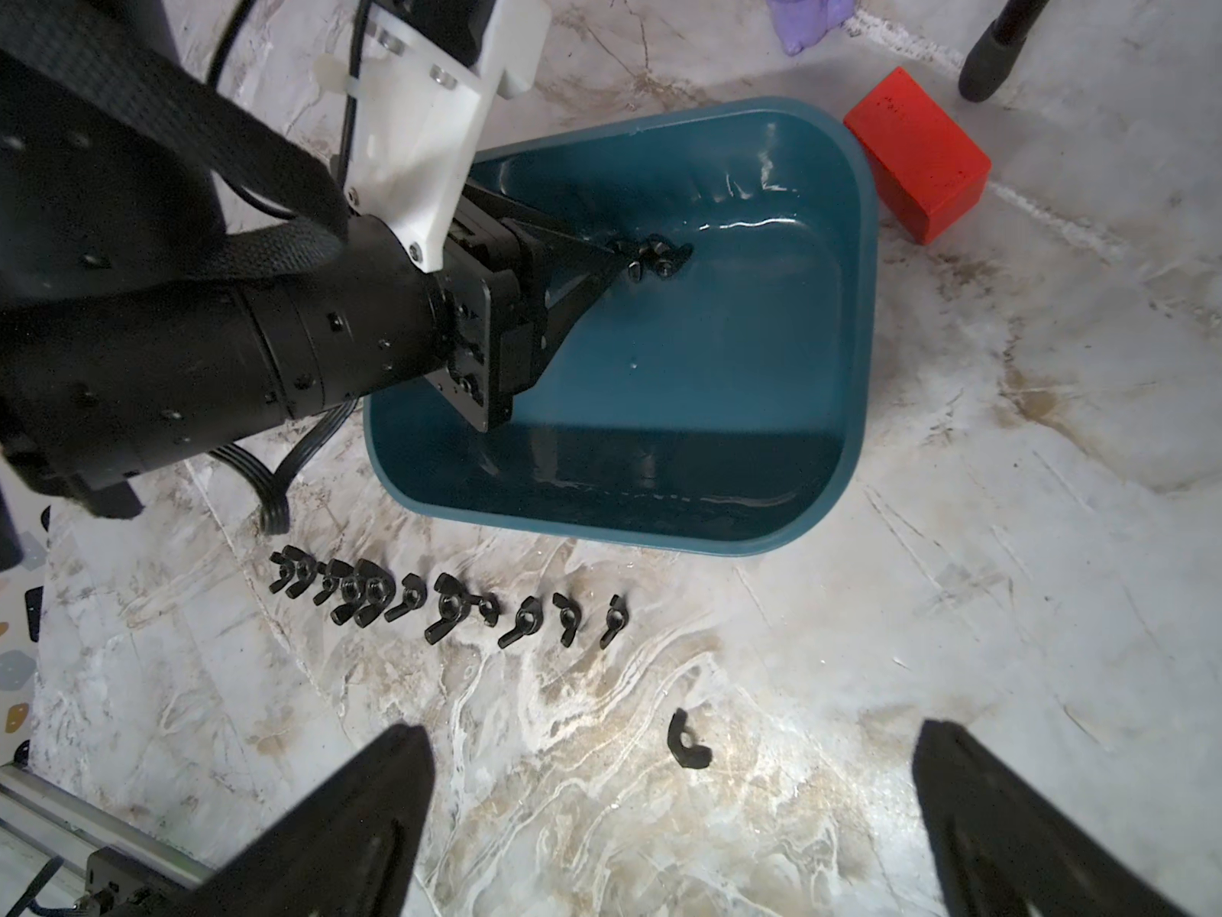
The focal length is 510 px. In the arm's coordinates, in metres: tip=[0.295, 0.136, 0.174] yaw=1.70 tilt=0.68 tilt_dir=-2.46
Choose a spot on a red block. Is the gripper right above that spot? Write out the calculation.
Red block: at (928, 163)
Where the gripper would land: (810, 605)
Error right in the picture ≈ 0.055 m
Error up in the picture ≈ 0.172 m
Picture right, in the arm's axes = (cos(yaw), sin(yaw)) = (cos(1.70), sin(1.70)) = (-0.129, 0.992)
Picture up, in the arm's axes = (-sin(yaw), cos(yaw)) = (-0.992, -0.129)
Move = error right * picture right + error up * picture up = 0.055 * (-0.129, 0.992) + 0.172 * (-0.992, -0.129) = (-0.178, 0.032) m
New position = tip + move = (0.295, 0.136) + (-0.178, 0.032) = (0.117, 0.168) m
Distance to move = sqrt((-0.178)^2 + 0.032^2) = 0.181 m
Lined up (within 0.02 m)? 0.181 >= 0.02, so no
